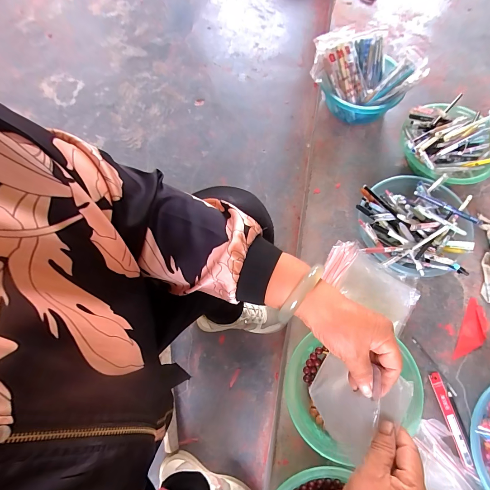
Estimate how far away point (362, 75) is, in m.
0.66
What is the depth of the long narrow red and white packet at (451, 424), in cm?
53.6
